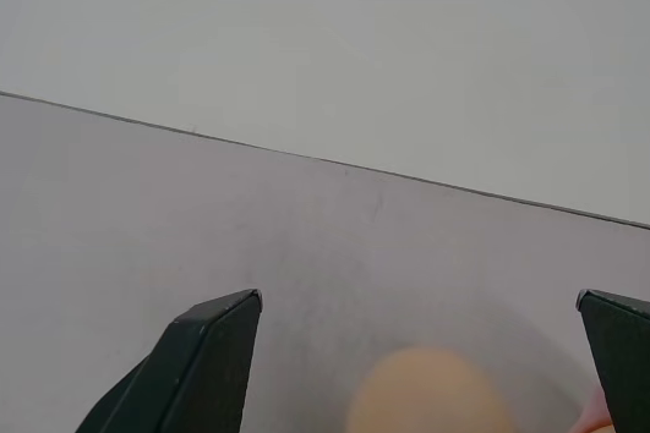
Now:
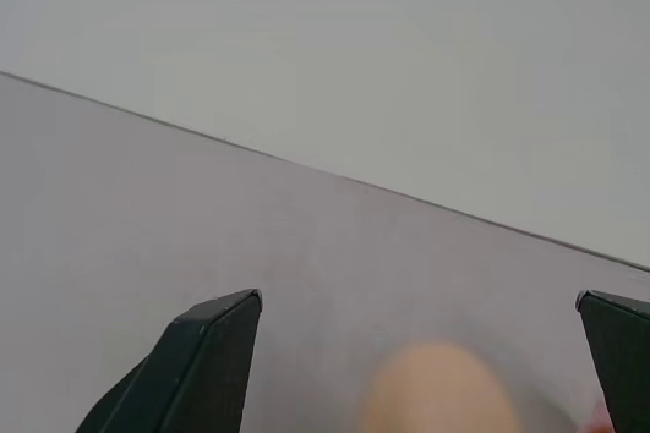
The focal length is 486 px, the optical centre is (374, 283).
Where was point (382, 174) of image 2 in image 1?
[363, 149]
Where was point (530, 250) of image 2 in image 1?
[531, 220]
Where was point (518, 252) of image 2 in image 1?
[518, 224]
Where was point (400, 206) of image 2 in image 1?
[385, 184]
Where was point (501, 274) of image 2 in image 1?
[499, 252]
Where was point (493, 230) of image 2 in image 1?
[490, 201]
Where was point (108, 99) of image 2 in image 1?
[59, 98]
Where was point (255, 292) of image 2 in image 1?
on the gripper
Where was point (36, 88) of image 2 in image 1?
out of view
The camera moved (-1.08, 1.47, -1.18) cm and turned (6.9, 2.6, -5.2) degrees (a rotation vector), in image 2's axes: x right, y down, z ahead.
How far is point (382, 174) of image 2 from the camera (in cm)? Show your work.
In image 1: (363, 149)
Lens distortion: small
Corrected for the turn = (363, 149) rotated by (-6.9, -2.6, 5.2) degrees = (351, 209)
Parallax in y = 209 − 174 = 35 px
Pixels from centre = 209 − 283 = -74 px
Depth = (focal length × move down − pixels from centre × move ahead) / parallax = (486 × 1.47 − (-74) × (-1.18)) / 35 = (714.42 − 87.32) / 35 = 627.1 / 35 = 17.9 cm
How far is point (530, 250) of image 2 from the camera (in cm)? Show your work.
In image 1: (531, 220)
Lens distortion: small
Corrected for the turn = (531, 220) rotated by (-6.9, -2.6, 5.2) degrees = (508, 292)
Parallax in y = 292 − 250 = 42 px
Pixels from centre = 292 − 283 = 9 px
Depth = (focal length × move down − pixels from centre × move ahead) / parallax = (486 × 1.47 − 9 × (-1.18)) / 42 = (714.42 − (-10.62)) / 42 = 725.04 / 42 = 17.3 cm
